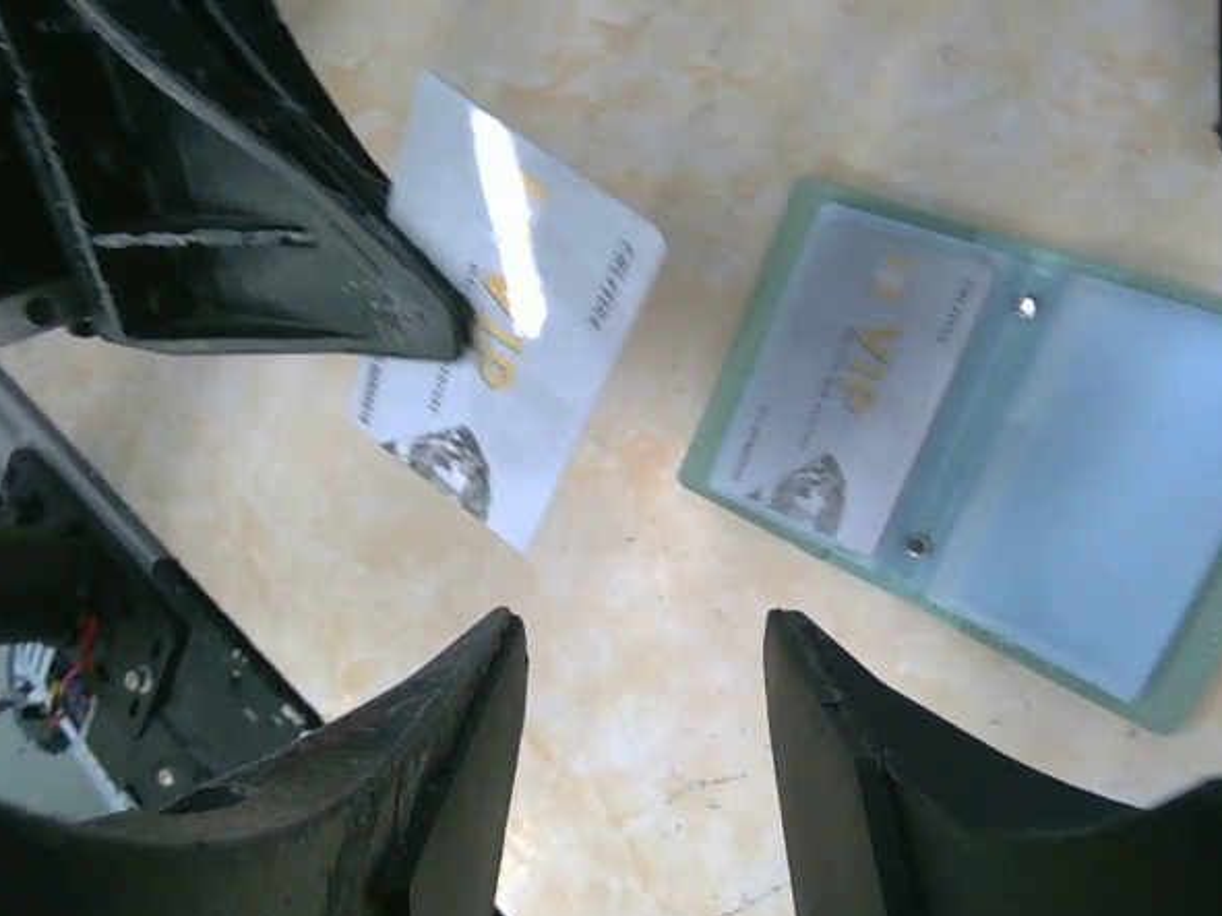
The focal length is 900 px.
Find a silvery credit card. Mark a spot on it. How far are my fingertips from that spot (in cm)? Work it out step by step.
Where the fingertips would meet: pixel (648, 625), depth ~ 14.9 cm
Silvery credit card: pixel (888, 288), depth ~ 25.6 cm
Ahead = object depth - fingertip depth = 25.6 - 14.9 = 10.7 cm
Right of the fingertips ~ 6.6 cm
Down from the fingertips ~ -8.2 cm
Distance = sqrt(ahead**2 + right**2 + down**2) = sqrt(10.7**2 + 6.6**2 + (-8.2)**2) = 15.0 cm
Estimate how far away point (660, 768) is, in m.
0.302
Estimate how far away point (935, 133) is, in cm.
26.0
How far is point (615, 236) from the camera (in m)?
0.152
